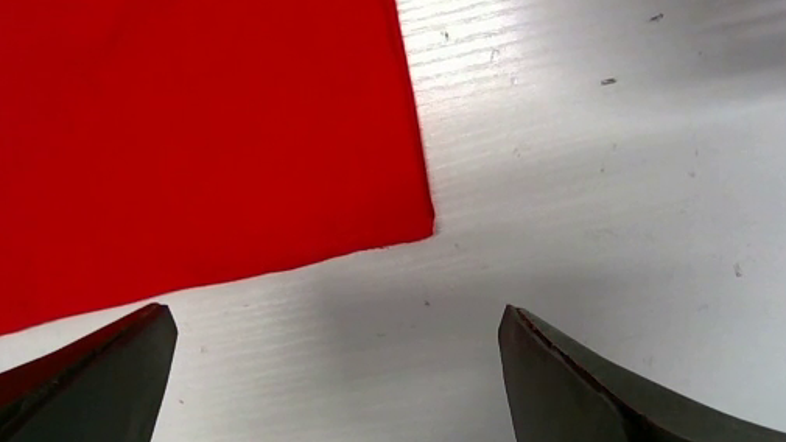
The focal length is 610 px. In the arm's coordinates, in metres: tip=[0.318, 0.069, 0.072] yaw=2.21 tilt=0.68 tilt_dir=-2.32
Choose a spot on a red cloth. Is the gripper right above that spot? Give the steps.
Red cloth: pixel (137, 91)
Spot straight below the gripper: (370, 263)
Gap right in the image ≈ -0.081 m
Gap up in the image ≈ 0.057 m
Image right, in the arm's axes = (cos(yaw), sin(yaw)) = (cos(2.21), sin(2.21)) = (-0.597, 0.803)
Image up, in the arm's axes = (-sin(yaw), cos(yaw)) = (-0.803, -0.597)
Move = gap right * image right + gap up * image up = -0.081 * (-0.597, 0.803) + 0.057 * (-0.803, -0.597) = (0.003, -0.099) m
New position = tip + move = (0.318, 0.069) + (0.003, -0.099) = (0.321, -0.030) m
Length of the move = sqrt(0.003^2 + (-0.099)^2) = 0.099 m
Lined up (within 0.02 m)? 0.099 >= 0.02, so no
